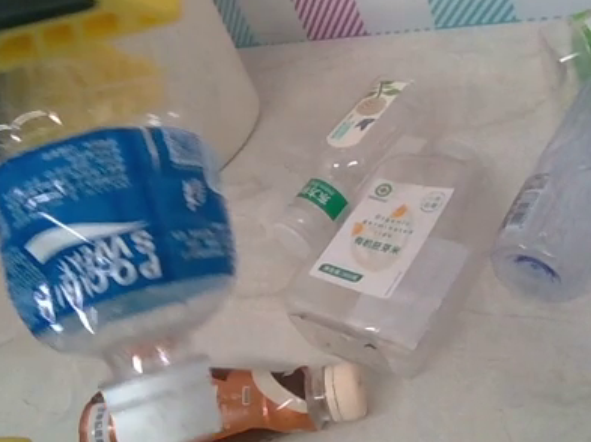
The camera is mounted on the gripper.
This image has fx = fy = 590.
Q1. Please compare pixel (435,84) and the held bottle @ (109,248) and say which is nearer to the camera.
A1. held bottle @ (109,248)

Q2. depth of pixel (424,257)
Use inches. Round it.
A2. 13

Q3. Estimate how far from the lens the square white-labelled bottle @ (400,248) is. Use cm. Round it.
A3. 35

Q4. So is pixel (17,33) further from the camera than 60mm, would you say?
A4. yes

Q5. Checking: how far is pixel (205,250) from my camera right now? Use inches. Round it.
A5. 7

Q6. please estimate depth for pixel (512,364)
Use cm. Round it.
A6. 32

